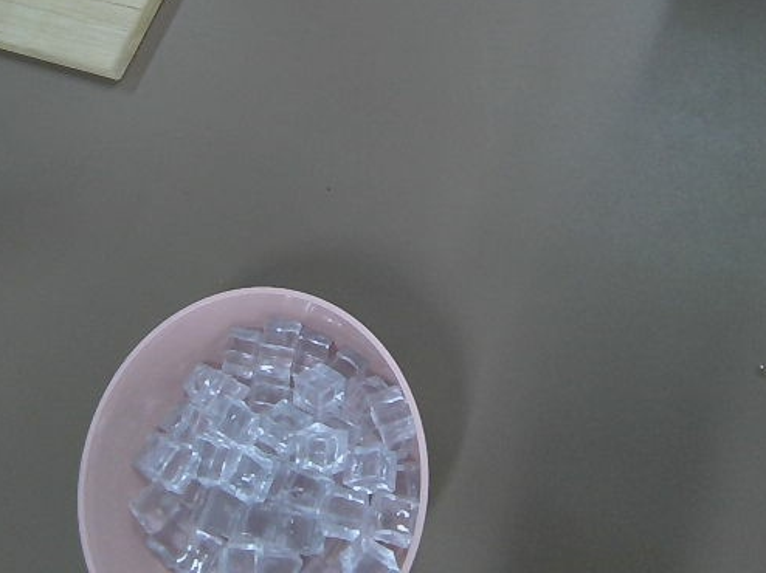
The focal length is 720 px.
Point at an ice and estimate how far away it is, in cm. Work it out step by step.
Position in the image: (320, 386)
Edge pixels: (319, 364), (319, 415)
Size in pixels = 415 - 364 = 51 px
Real size ≈ 2.9 cm
Distance = focal length · real size / size in pixels = 720 · 2.9 / 51 = 40.9 cm
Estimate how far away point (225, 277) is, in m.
0.53
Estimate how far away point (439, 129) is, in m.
0.53
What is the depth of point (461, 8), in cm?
55.7
